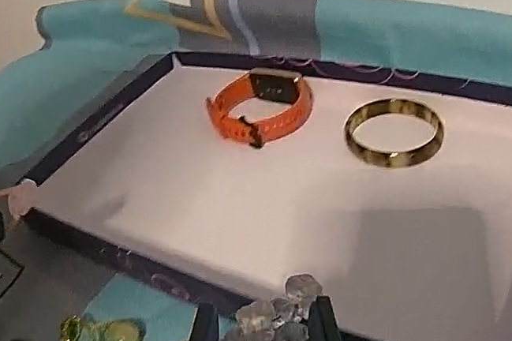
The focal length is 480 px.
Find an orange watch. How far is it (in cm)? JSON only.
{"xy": [277, 87], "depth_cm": 33.4}
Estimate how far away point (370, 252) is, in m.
0.231
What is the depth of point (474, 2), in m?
0.316
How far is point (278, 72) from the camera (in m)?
0.330
